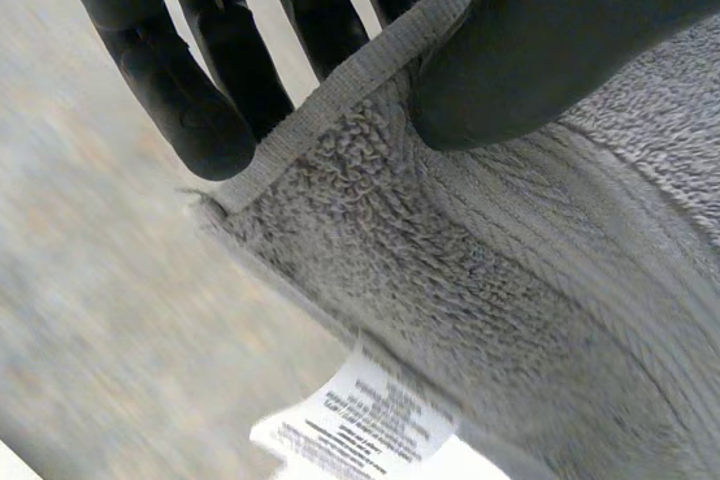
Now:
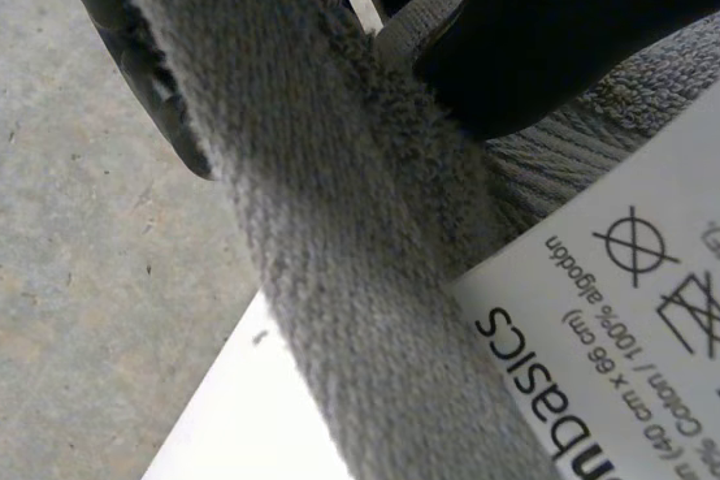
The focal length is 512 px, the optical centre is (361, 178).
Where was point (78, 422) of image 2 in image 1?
[270, 400]
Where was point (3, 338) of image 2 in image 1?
[241, 329]
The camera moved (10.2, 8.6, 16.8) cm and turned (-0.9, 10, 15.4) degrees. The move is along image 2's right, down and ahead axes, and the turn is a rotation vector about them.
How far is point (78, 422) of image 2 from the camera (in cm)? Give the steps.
In image 1: (270, 400)
Lens distortion: small
Corrected for the turn = (270, 400) rotated by (0.9, -10, -15.4) degrees = (241, 427)
Parallax in x = 241 - 78 = 163 px
Pixels from centre = 241 - 361 = -120 px
Depth = (focal length * move right - pixels from centre * move ahead) / parallax = (512 * 10.2 - (-120) * 16.8) / 163 = (5222.4 - (-2016)) / 163 = 7238.4 / 163 = 44.4 cm
